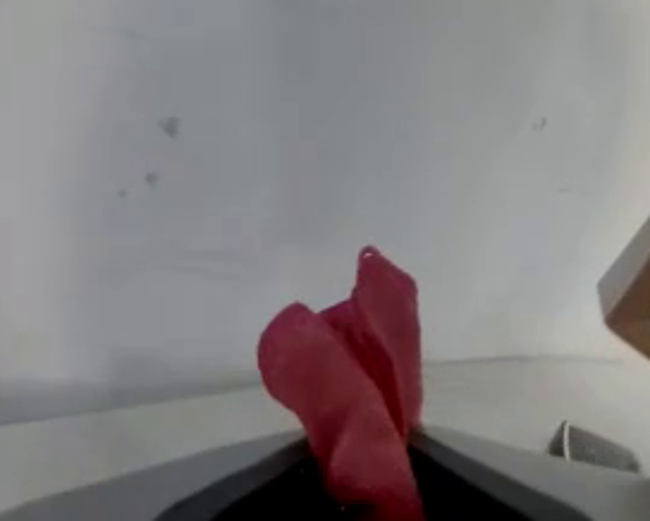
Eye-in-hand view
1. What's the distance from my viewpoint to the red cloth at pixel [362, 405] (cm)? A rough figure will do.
9 centimeters.
